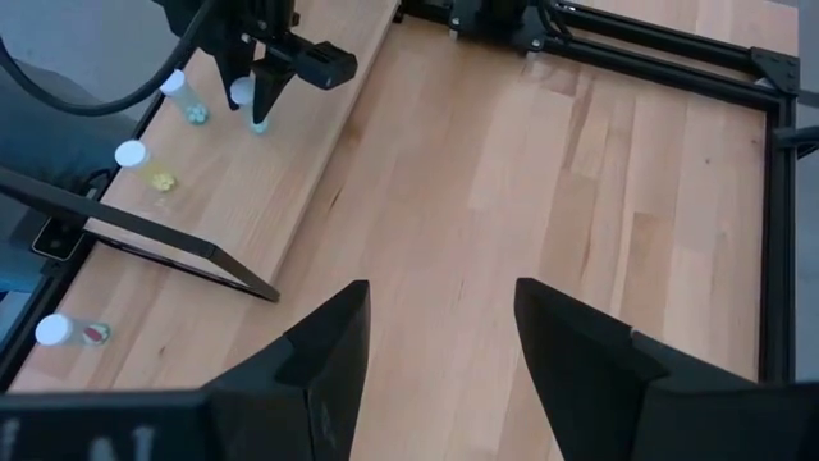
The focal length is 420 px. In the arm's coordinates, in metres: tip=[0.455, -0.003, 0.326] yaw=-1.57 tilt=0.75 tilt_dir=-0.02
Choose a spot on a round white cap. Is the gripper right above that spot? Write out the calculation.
Round white cap: at (55, 327)
Where the gripper would land: (411, 373)
Error right in the picture ≈ -0.316 m
Error up in the picture ≈ 0.031 m
Picture right, in the arm's axes = (cos(yaw), sin(yaw)) = (cos(-1.57), sin(-1.57)) = (0.001, -1.000)
Picture up, in the arm's axes = (-sin(yaw), cos(yaw)) = (1.000, 0.001)
Move = error right × picture right + error up × picture up = -0.316 × (0.001, -1.000) + 0.031 × (1.000, 0.001) = (0.031, 0.316) m
New position = tip + move = (0.455, -0.003) + (0.031, 0.316) = (0.486, 0.313) m
Distance to move = √(0.031² + 0.316²) = 0.318 m
Lined up (within 0.02 m)? 0.318 ≥ 0.02, so no
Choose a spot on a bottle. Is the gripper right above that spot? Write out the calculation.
Bottle: at (132, 154)
Where the gripper would land: (411, 373)
Error right in the picture ≈ -0.255 m
Error up in the picture ≈ 0.175 m
Picture right, in the arm's axes = (cos(yaw), sin(yaw)) = (cos(-1.57), sin(-1.57)) = (0.001, -1.000)
Picture up, in the arm's axes = (-sin(yaw), cos(yaw)) = (1.000, 0.001)
Move = error right × picture right + error up × picture up = -0.255 × (0.001, -1.000) + 0.175 × (1.000, 0.001) = (0.175, 0.255) m
New position = tip + move = (0.455, -0.003) + (0.175, 0.255) = (0.630, 0.252) m
Distance to move = √(0.175² + 0.255²) = 0.309 m
Lined up (within 0.02 m)? 0.309 ≥ 0.02, so no
